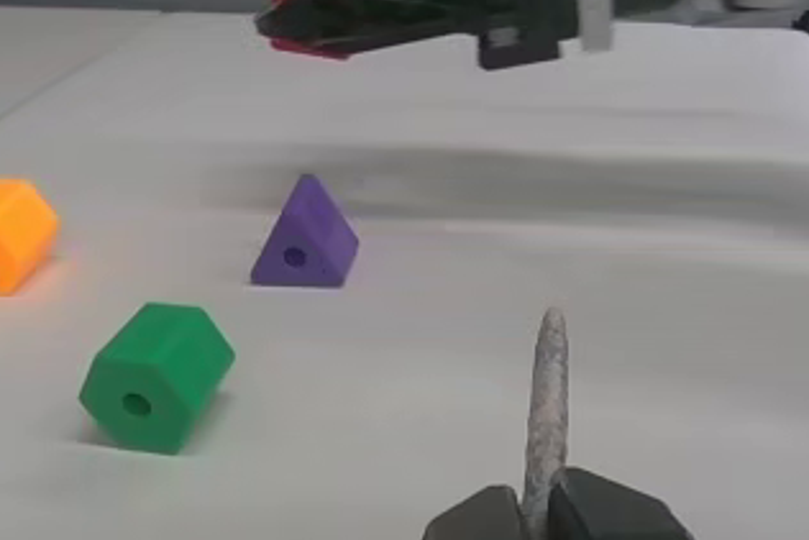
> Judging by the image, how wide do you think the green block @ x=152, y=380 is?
1.1 inches.
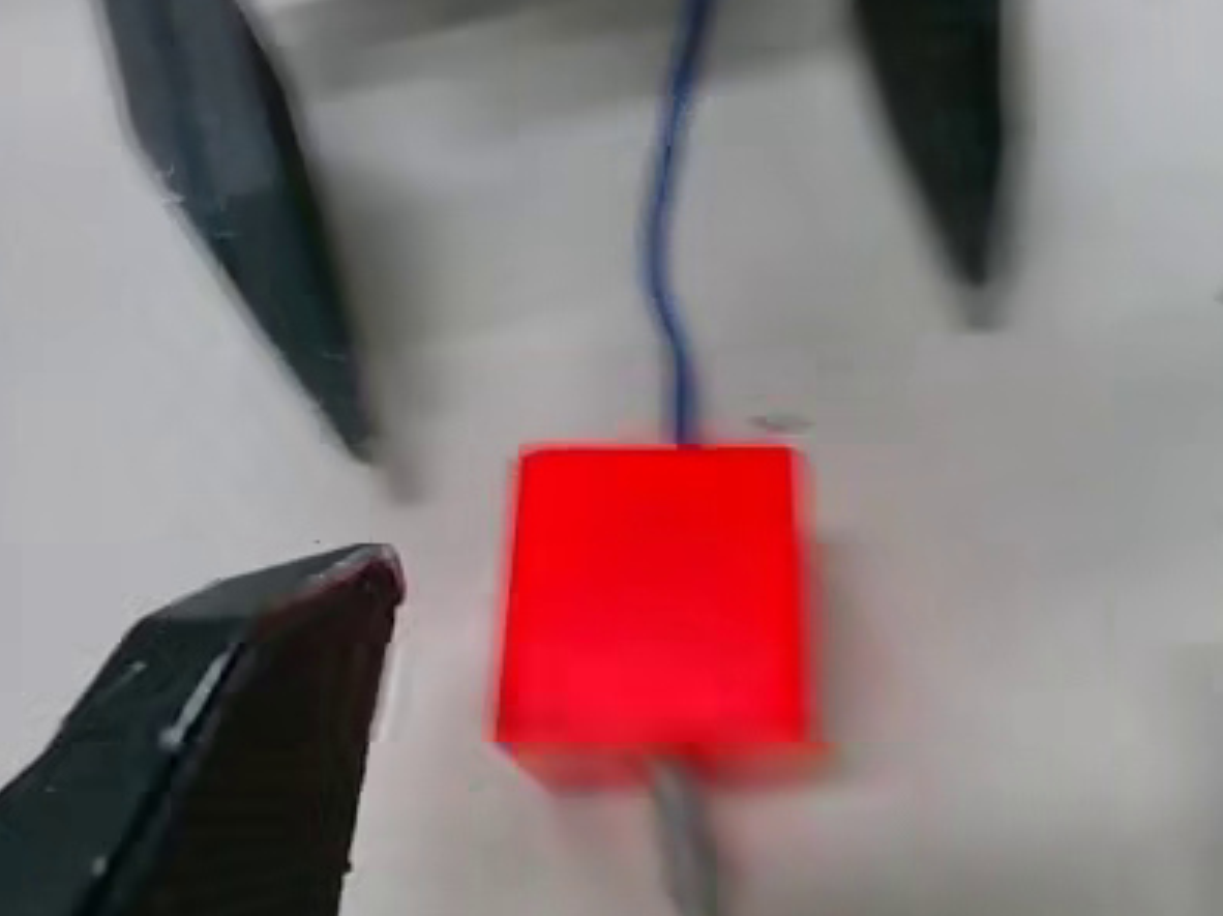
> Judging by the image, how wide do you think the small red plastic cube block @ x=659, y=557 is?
1.1 inches.
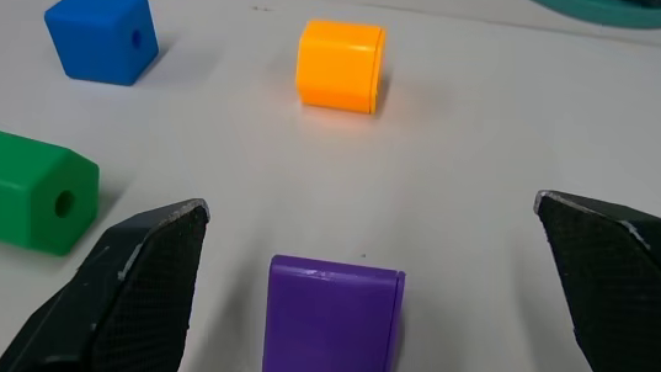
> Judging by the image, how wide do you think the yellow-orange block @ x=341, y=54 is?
1.2 inches.
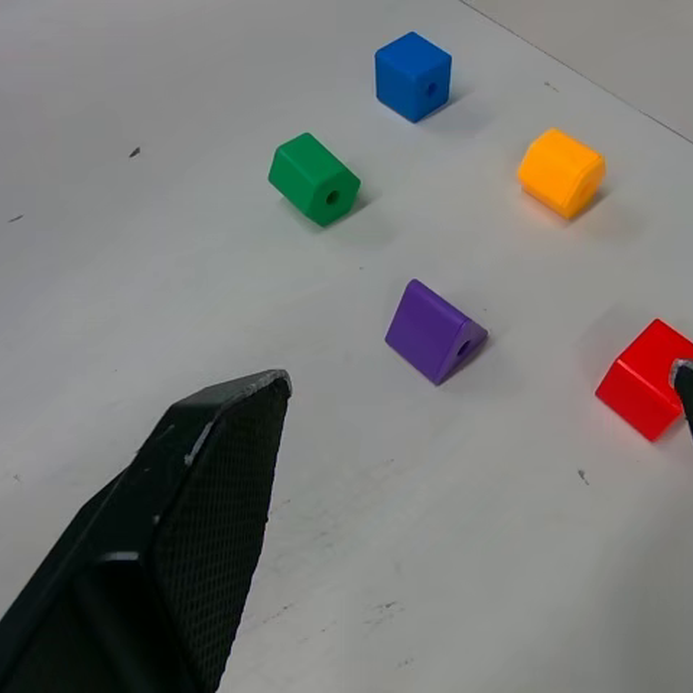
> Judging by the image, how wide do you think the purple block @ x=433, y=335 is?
1.3 inches.
